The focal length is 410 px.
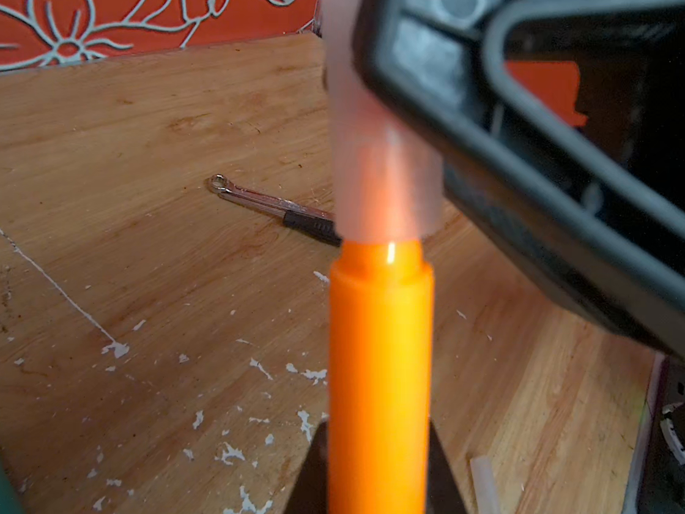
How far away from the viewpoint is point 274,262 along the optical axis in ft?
1.311

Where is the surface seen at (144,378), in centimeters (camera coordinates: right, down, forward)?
(-13.8, 7.7, 30.9)

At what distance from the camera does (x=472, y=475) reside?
0.320 metres

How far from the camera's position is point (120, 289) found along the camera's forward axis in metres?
0.346

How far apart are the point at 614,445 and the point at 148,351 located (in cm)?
39.3

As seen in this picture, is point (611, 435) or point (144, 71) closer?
point (611, 435)

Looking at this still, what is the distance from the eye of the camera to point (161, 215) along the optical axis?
400 millimetres

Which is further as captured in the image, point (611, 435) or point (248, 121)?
point (248, 121)

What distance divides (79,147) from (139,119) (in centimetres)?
7.6

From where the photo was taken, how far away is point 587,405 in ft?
1.269

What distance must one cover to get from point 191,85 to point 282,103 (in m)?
0.122

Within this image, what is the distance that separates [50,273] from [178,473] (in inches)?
7.06

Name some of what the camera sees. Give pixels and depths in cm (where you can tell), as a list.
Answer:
- clear pen cap (383, 185)
- loose cap (482, 486): 31.5 cm
- orange pen (380, 363)

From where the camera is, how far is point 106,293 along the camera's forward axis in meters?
0.341

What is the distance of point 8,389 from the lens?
28.6 centimetres

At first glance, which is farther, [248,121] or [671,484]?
[248,121]

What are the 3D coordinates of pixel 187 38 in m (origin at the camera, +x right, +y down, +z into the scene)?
(-0.242, -0.323, 0.629)

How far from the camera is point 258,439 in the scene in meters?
0.304
